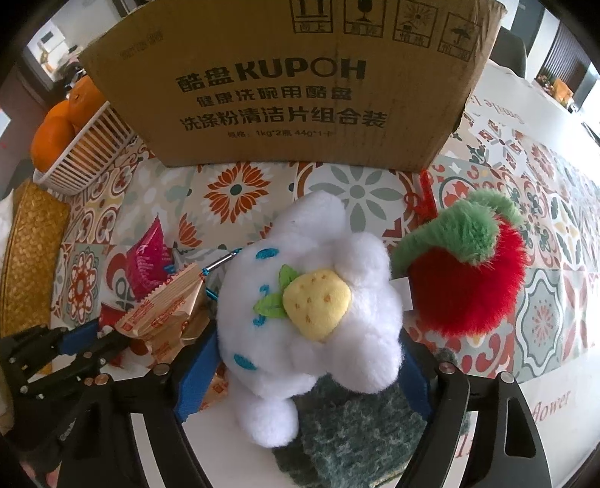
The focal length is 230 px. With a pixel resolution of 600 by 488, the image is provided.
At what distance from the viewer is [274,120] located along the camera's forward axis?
0.430 ft

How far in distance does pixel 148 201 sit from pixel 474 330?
10.56 inches

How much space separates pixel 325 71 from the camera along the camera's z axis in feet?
0.302

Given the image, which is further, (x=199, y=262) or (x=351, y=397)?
(x=199, y=262)

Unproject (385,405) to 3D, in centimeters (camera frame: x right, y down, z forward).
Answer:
(4.5, 8.4, 9.5)

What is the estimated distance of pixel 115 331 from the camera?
124 mm

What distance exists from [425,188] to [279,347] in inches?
5.84

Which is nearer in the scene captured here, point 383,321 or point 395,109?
point 383,321

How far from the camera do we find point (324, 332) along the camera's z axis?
0.252 feet

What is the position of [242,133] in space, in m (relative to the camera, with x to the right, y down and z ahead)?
(-0.040, -0.077, 0.145)

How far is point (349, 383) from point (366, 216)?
11.5 centimetres

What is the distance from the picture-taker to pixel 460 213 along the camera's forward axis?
87 millimetres

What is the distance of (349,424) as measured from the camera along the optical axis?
9.2 cm

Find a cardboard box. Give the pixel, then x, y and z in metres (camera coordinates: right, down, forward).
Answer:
[292,81], at (-0.004, -0.085, 0.100)

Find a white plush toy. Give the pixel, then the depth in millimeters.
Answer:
(300, 300), 82 millimeters

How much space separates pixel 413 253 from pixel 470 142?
16.7cm

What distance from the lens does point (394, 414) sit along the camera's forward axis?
9.1 cm

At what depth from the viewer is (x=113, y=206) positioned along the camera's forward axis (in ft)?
0.633

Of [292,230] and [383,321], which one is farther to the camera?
[292,230]
